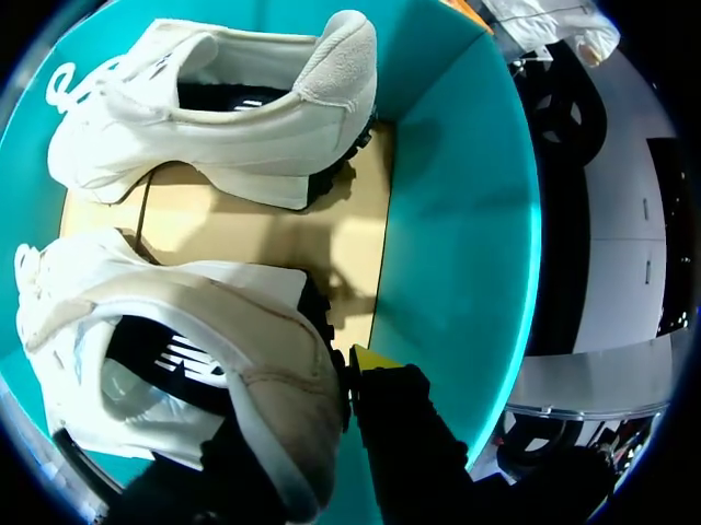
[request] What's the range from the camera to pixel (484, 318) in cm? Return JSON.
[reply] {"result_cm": 8.2}
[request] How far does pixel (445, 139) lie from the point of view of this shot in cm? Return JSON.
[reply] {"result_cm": 12.0}
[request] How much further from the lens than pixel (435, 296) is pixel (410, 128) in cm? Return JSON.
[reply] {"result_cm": 4.6}
